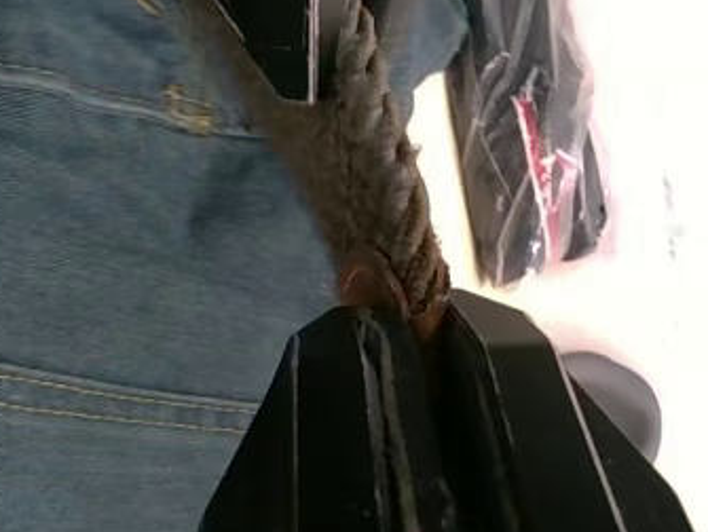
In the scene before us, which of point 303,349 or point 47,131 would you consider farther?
point 47,131

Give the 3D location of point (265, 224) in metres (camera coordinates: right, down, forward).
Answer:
(-0.027, -0.013, 0.252)

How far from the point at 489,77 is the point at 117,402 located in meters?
0.32

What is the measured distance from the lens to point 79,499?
19.3 centimetres

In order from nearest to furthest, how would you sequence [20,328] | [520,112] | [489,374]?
[489,374], [20,328], [520,112]

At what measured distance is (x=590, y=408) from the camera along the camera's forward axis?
7.1 centimetres

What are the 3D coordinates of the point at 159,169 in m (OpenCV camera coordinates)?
(-0.052, -0.026, 0.223)

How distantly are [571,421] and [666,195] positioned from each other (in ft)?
1.63

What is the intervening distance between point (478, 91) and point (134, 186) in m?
0.28

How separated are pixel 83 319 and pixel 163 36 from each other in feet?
0.27

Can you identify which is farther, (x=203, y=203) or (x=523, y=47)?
(x=523, y=47)

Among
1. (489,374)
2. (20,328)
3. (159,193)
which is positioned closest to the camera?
(489,374)

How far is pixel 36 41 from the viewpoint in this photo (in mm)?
186

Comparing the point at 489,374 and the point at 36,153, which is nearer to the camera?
the point at 489,374

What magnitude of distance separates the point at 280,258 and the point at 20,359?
9.3cm

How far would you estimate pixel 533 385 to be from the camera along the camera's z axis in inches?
2.82

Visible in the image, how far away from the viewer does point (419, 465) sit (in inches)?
2.59

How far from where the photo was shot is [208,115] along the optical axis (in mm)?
240

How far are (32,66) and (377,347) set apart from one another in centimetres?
13.8

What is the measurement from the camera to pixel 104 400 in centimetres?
20.2

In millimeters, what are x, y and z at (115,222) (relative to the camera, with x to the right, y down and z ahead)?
(-60, -11, 208)

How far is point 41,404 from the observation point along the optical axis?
0.605 ft

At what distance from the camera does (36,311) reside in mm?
185
